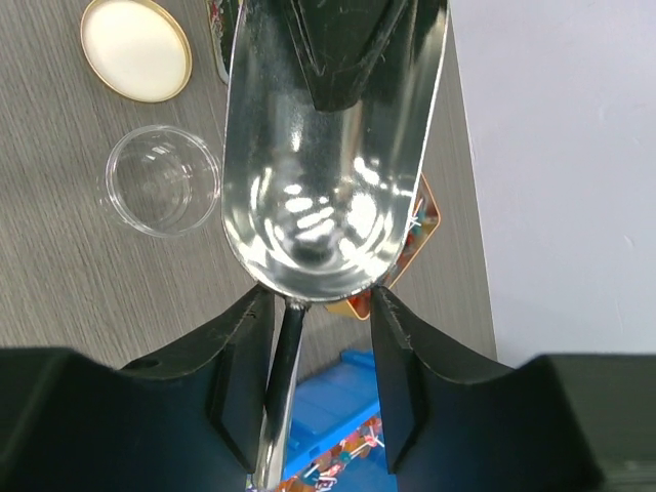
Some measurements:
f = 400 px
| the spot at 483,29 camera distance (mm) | 595 |
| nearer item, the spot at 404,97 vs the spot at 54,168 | spot at 404,97 |
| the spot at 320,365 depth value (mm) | 464 |
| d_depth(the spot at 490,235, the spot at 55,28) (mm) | 382 |
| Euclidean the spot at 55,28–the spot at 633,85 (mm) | 605 |
